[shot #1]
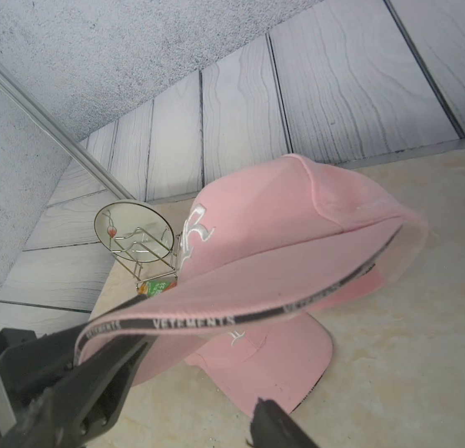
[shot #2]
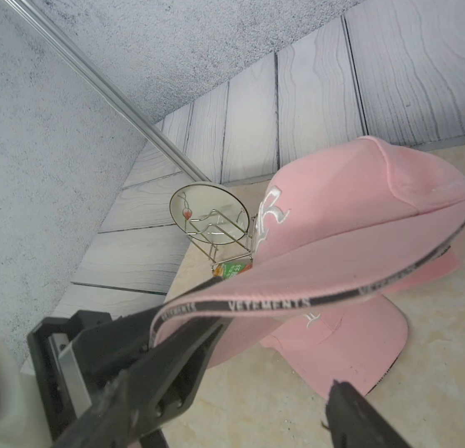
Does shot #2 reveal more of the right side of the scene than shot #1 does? No
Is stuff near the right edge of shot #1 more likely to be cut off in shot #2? Yes
